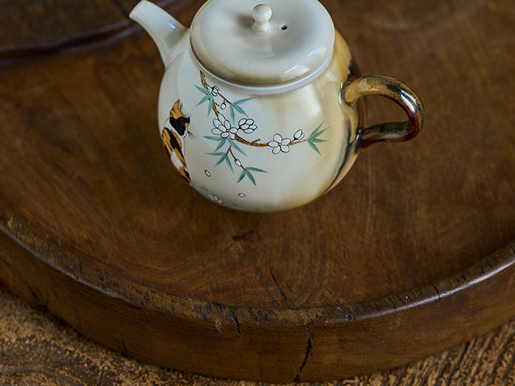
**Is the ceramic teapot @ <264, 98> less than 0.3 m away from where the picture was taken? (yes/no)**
no

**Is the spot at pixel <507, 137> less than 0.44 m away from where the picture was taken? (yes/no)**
no

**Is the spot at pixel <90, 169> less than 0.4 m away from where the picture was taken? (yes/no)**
no

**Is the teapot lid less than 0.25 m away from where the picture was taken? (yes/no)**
no

